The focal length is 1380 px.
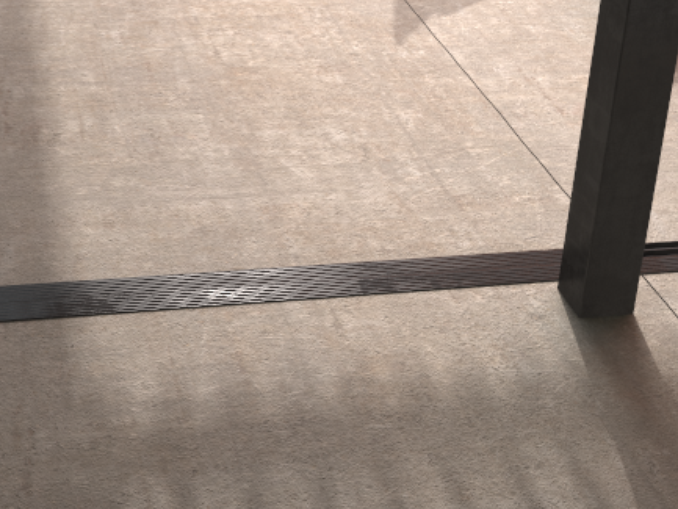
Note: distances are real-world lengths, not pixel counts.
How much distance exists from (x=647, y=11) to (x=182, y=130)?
4.67ft

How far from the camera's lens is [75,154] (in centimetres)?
342

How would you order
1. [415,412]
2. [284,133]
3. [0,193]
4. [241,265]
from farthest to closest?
[284,133], [0,193], [241,265], [415,412]

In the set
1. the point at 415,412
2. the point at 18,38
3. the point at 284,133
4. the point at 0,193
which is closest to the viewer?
the point at 415,412

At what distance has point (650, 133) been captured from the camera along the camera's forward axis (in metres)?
2.70

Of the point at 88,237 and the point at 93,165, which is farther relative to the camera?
the point at 93,165

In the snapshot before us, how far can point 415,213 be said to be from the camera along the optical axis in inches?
129

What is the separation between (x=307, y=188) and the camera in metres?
3.35

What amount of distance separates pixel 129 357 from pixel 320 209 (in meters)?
0.75

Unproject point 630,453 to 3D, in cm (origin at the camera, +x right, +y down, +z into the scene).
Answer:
(51, 35, 250)

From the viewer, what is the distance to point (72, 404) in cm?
252

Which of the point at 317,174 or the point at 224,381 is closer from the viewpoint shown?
the point at 224,381

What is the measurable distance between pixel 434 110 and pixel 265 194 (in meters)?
0.72

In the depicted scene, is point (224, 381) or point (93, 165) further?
point (93, 165)

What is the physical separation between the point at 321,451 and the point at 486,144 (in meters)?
1.40

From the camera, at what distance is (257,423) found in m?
2.51

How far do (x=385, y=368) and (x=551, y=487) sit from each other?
42 cm

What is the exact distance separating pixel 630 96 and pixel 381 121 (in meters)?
1.17

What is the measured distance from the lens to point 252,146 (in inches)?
139

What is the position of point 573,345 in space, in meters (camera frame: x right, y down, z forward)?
(0.47, 0.18, 2.80)

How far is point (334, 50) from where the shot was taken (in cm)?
415

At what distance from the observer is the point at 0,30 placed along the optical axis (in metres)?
4.09

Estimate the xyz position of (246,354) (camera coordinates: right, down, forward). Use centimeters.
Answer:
(-17, 18, 269)
